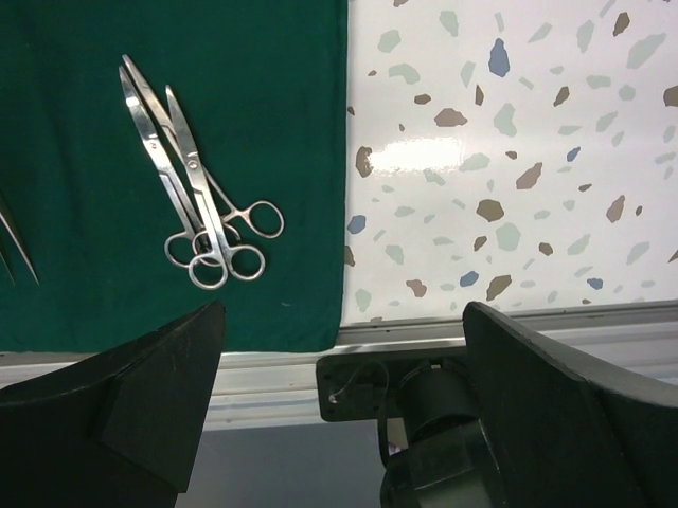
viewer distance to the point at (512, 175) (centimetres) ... 29
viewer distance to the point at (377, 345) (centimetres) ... 35
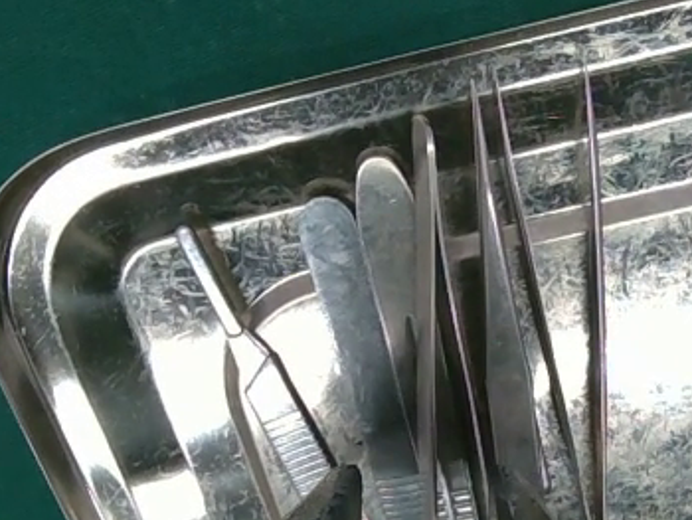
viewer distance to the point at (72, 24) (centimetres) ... 15
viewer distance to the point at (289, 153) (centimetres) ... 15
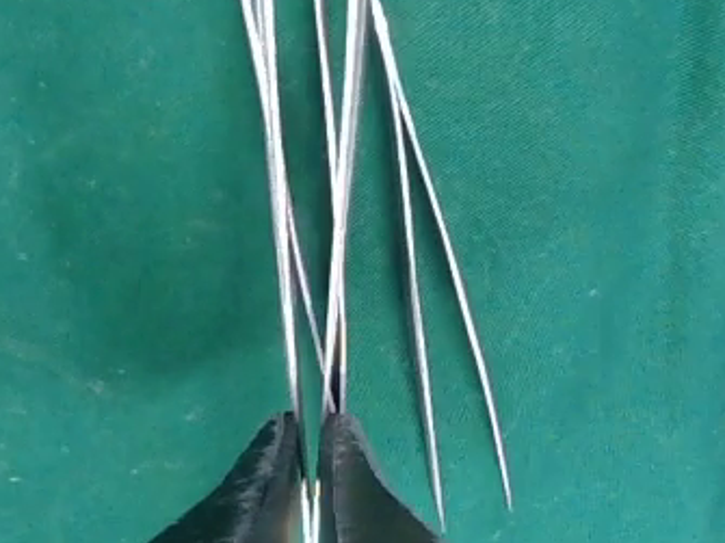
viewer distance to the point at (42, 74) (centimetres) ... 13
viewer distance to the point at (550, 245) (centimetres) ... 17
